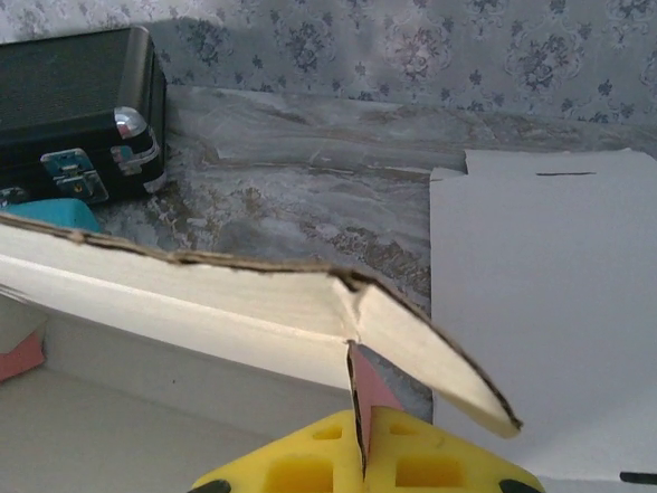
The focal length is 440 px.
how much do we shift the wrist sideways to center the fingers on the paper box at [187, 358]
In millimetres, please. A rough figure will do. Say it as you would aloud.
Answer: ninety-one millimetres left
After going 61 millimetres forward, am I still short of the paper box at [187, 358]? Answer yes or no.
Answer: yes
